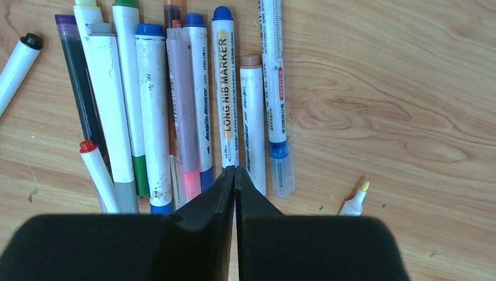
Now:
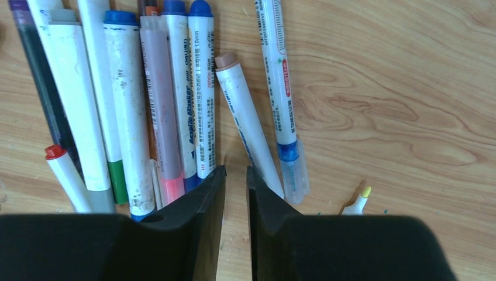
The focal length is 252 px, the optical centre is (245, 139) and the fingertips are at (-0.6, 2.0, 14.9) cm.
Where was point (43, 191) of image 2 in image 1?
[70, 184]
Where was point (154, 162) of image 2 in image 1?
[173, 157]
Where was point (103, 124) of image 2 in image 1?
[131, 122]
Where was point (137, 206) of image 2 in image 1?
[157, 197]
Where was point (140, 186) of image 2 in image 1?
[161, 179]
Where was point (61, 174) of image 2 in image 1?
[92, 167]
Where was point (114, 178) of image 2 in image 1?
[138, 172]
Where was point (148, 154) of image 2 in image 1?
[168, 150]
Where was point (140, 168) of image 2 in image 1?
[161, 162]
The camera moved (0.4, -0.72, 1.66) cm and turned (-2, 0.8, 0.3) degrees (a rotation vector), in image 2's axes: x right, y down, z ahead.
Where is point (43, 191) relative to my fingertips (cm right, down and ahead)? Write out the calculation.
In image 1: (70, 184)
Lens distortion: small
With the camera's turn undone = (70, 184) rotated by (2, -0.8, -0.3) degrees = (66, 176)
Disparity in x = 66 - 43 = 23 px
Pixels from centre = 66 - 245 = -179 px
Depth = (focal length × move right - pixels from centre × move ahead) / disparity = (252 × 0.4 - (-179) × 1.66) / 23 = (100.8 - (-297.14)) / 23 = 397.94 / 23 = 17.3 cm
Right of the camera ≈ -14.1 cm
Down from the camera ≈ 3.7 cm
From the fingertips = (right, down, depth) - fingertips = (-14.1, 3.7, 17.3) - (-0.6, 2.0, 14.9) = (-13.5, 1.7, 2.4) cm
Between the fingers? no
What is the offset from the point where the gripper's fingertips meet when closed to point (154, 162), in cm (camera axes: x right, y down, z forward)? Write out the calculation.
In image 1: (173, 157)
Lens distortion: small
With the camera's turn undone = (173, 157) rotated by (2, -0.8, -0.3) degrees = (169, 149)
Disparity in x = 169 - 154 = 15 px
Pixels from centre = 169 - 245 = -76 px
Depth = (focal length × move right - pixels from centre × move ahead) / disparity = (252 × 0.4 - (-76) × 1.66) / 15 = (100.8 - (-126.16)) / 15 = 226.96 / 15 = 15.1 cm
Right of the camera = (x - centre x) × depth / focal length = (154 - 245) × 15.1 / 252 = -5.5 cm
Down from the camera = (y - centre y) × depth / focal length = (162 - 139) × 15.1 / 252 = 1.4 cm
From the fingertips = (right, down, depth) - fingertips = (-5.5, 1.4, 15.1) - (-0.6, 2.0, 14.9) = (-4.9, -0.6, 0.2) cm
Between the fingers? maybe
